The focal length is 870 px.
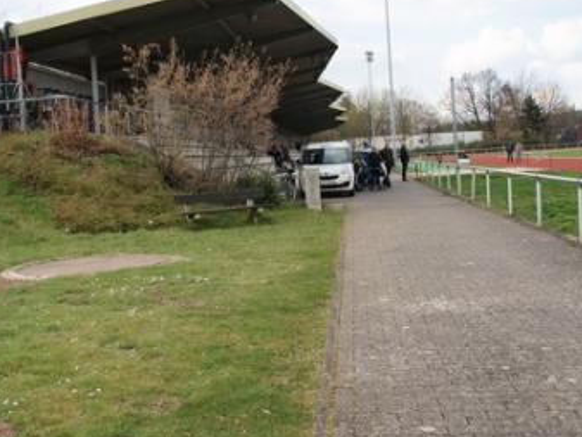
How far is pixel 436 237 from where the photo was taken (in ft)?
45.7

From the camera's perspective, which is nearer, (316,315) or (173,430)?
(173,430)

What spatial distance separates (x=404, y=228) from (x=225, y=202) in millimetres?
4120

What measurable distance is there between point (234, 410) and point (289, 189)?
787 inches

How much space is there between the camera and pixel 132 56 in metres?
20.8

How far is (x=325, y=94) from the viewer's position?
55.9 meters

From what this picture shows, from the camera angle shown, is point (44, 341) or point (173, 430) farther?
point (44, 341)

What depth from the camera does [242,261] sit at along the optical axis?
38.1 ft

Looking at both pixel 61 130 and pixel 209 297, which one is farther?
pixel 61 130

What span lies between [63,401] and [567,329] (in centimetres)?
388

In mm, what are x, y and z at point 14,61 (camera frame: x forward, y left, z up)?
(24011, 7779, 4424)

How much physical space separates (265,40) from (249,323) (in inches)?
982

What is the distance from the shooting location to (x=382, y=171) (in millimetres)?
32255

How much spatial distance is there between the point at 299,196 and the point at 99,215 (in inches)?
376

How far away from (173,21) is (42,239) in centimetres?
1127

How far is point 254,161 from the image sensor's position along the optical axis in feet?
71.1

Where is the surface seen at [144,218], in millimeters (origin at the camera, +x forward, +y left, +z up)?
(17929, 3054, 1)

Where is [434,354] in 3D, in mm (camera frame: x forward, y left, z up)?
(6265, -1017, -970)

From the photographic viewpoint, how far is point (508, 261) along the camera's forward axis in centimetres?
1072

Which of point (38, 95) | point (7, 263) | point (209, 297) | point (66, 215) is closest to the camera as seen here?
point (209, 297)

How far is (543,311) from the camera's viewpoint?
24.9 feet

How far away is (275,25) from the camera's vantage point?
28.6 metres

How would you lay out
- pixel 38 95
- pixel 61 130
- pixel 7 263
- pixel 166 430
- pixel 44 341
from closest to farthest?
pixel 166 430, pixel 44 341, pixel 7 263, pixel 61 130, pixel 38 95
